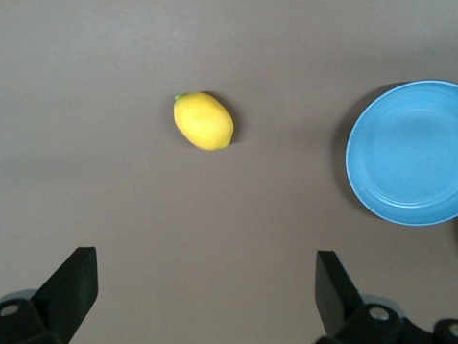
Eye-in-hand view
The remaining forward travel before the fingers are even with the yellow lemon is 30.3 centimetres.
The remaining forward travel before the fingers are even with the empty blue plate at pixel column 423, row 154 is 33.4 centimetres.
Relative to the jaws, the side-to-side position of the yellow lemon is 2.2 centimetres to the left.
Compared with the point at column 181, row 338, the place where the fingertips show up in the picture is higher.
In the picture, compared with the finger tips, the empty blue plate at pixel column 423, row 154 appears higher.
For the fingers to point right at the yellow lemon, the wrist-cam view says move up.
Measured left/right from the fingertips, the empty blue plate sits 26.9 centimetres to the right.
